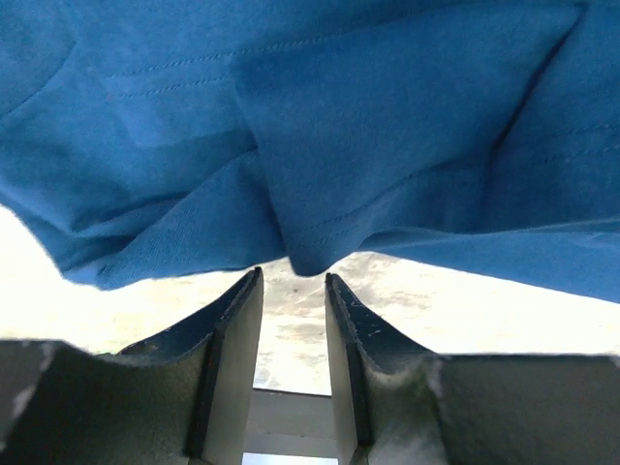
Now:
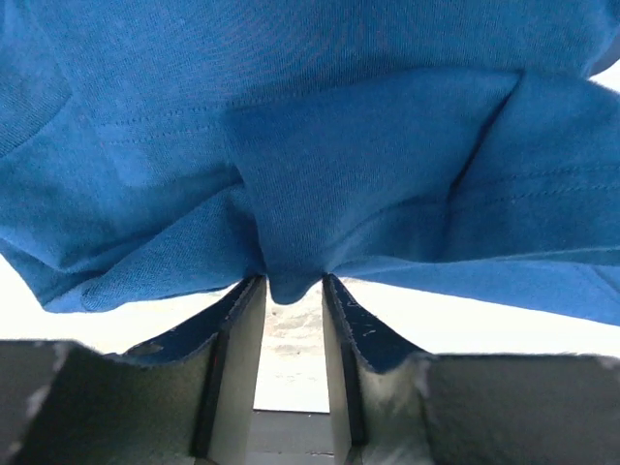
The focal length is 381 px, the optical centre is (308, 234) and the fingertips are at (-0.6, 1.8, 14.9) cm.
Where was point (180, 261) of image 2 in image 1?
[195, 238]
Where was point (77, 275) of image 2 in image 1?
[90, 241]
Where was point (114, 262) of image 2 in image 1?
[128, 236]
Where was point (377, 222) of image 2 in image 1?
[406, 188]
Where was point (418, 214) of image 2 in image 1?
[453, 179]
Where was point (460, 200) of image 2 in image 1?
[504, 160]
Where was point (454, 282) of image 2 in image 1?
[492, 261]
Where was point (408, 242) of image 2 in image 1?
[442, 211]
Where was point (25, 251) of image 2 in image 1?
[37, 213]
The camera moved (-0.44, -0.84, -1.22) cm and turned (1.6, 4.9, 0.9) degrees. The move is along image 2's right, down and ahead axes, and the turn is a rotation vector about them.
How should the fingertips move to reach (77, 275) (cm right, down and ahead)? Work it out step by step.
Same point in image 1: (90, 241)
Lens distortion: small
Corrected for the turn = (90, 241) rotated by (-1.6, -4.9, -0.9) degrees = (44, 256)
Parallax in x = 44 - 77 = -33 px
Pixels from centre = 44 - 308 = -264 px
Depth = (focal length × move right - pixels from centre × move ahead) / parallax = (381 × (-0.44) - (-264) × (-1.22)) / (-33) = (-167.64 - 322.08) / (-33) = -489.72 / (-33) = 14.8 cm
Right of the camera = (x - centre x) × depth / focal length = (77 - 308) × 14.8 / 381 = -9.0 cm
Down from the camera = (y - centre y) × depth / focal length = (275 - 234) × 14.8 / 381 = 1.6 cm
Offset = (right, down, depth) - fingertips = (-9.0, 1.6, 14.8) - (-0.6, 1.8, 14.9) = (-8.4, -0.2, -0.1) cm
If I closed now, would that point be between the fingertips? no
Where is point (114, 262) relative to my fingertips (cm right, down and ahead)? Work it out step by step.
Same point in image 1: (128, 236)
Lens distortion: small
Corrected for the turn = (128, 236) rotated by (-1.6, -4.9, -0.9) degrees = (86, 250)
Parallax in x = 86 - 114 = -28 px
Pixels from centre = 86 - 308 = -222 px
Depth = (focal length × move right - pixels from centre × move ahead) / parallax = (381 × (-0.44) - (-222) × (-1.22)) / (-28) = (-167.64 - 270.84) / (-28) = -438.48 / (-28) = 15.7 cm
Right of the camera = (x - centre x) × depth / focal length = (114 - 308) × 15.7 / 381 = -8.0 cm
Down from the camera = (y - centre y) × depth / focal length = (262 - 234) × 15.7 / 381 = 1.2 cm
Offset = (right, down, depth) - fingertips = (-8.0, 1.2, 15.7) - (-0.6, 1.8, 14.9) = (-7.4, -0.6, 0.8) cm
If I closed now, would that point be between the fingertips? no
